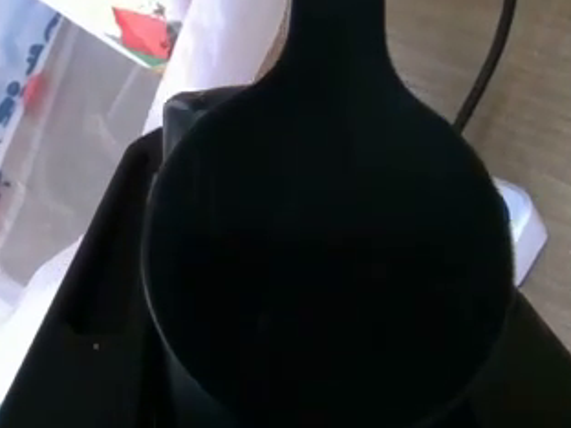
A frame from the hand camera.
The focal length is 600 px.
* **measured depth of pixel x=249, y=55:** 279 millimetres
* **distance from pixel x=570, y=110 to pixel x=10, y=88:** 293 millimetres
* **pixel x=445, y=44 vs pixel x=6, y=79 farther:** pixel x=6, y=79
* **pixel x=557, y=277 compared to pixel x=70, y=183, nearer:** pixel x=557, y=277
